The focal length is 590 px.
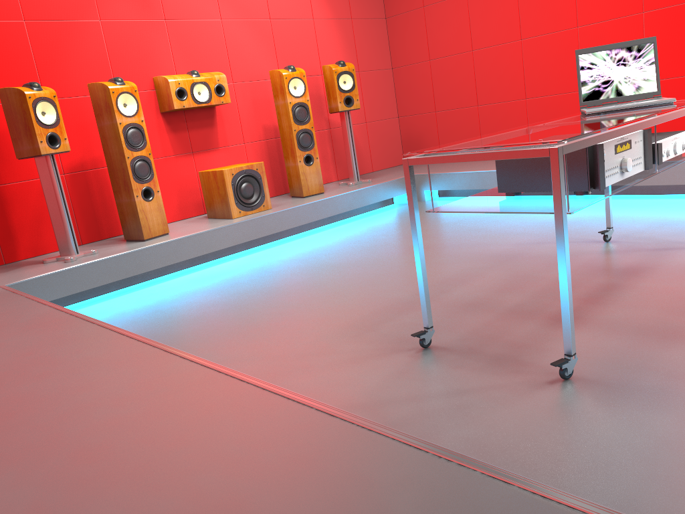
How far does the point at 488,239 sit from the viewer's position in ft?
11.7

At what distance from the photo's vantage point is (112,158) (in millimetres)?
3858

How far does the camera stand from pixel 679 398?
1546 millimetres

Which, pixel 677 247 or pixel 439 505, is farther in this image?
pixel 677 247

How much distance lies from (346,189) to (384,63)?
185 cm

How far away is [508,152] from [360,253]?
6.80 ft

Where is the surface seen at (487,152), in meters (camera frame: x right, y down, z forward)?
(0.42, -0.30, 1.74)

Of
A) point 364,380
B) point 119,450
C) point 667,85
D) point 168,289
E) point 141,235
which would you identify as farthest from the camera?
point 667,85

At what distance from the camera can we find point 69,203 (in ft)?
13.4

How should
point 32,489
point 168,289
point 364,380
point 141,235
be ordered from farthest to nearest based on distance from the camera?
point 141,235 > point 168,289 > point 364,380 > point 32,489

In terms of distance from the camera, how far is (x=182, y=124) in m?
4.63

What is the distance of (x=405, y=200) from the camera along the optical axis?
211 inches

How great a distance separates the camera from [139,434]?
1.27 meters

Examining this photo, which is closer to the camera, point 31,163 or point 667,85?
point 31,163

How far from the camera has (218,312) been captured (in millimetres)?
2938

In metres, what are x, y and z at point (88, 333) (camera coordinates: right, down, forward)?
(-0.88, 0.27, 2.05)

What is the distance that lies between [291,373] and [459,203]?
2.78 feet

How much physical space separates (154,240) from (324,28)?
284 cm

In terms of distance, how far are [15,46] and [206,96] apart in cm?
128

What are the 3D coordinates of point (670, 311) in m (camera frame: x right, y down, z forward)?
(1.16, 0.19, 2.10)

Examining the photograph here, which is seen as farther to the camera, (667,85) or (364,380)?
(667,85)

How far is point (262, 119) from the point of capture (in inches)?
202

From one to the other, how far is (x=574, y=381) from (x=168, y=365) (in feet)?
3.80
